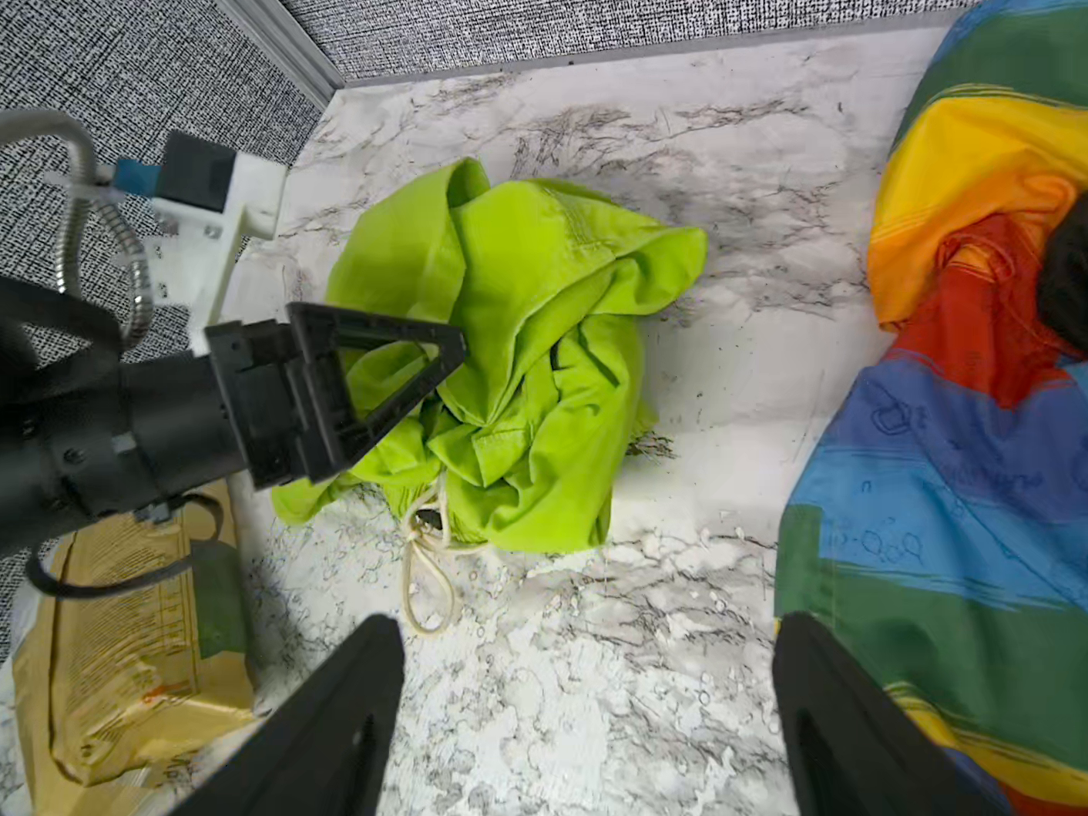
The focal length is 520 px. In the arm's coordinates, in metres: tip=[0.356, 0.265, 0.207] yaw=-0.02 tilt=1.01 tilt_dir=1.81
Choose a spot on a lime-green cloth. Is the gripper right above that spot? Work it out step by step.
Lime-green cloth: at (526, 261)
Where the gripper would land: (736, 646)
Gap right in the image ≈ -0.069 m
Gap up in the image ≈ 0.167 m
Image right, in the arm's axes = (cos(yaw), sin(yaw)) = (cos(-0.02), sin(-0.02)) = (1.000, -0.020)
Image up, in the arm's axes = (-sin(yaw), cos(yaw)) = (0.020, 1.000)
Move = gap right × image right + gap up × image up = -0.069 × (1.000, -0.020) + 0.167 × (0.020, 1.000) = (-0.066, 0.168) m
New position = tip + move = (0.356, 0.265) + (-0.066, 0.168) = (0.290, 0.433) m
Length of the move = √((-0.066)² + 0.168²) = 0.180 m
Lined up (within 0.02 m)? 0.180 ≥ 0.02, so no
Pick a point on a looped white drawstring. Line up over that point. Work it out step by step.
Looped white drawstring: at (428, 544)
Where the gripper would land: (736, 646)
Gap right in the image ≈ -0.183 m
Gap up in the image ≈ 0.055 m
Image right, in the arm's axes = (cos(yaw), sin(yaw)) = (cos(-0.02), sin(-0.02)) = (1.000, -0.020)
Image up, in the arm's axes = (-sin(yaw), cos(yaw)) = (0.020, 1.000)
Move = gap right × image right + gap up × image up = -0.183 × (1.000, -0.020) + 0.055 × (0.020, 1.000) = (-0.182, 0.059) m
New position = tip + move = (0.356, 0.265) + (-0.182, 0.059) = (0.174, 0.324) m
Length of the move = √((-0.182)² + 0.059²) = 0.191 m
Lined up already (within 0.02 m)? 0.191 ≥ 0.02, so no
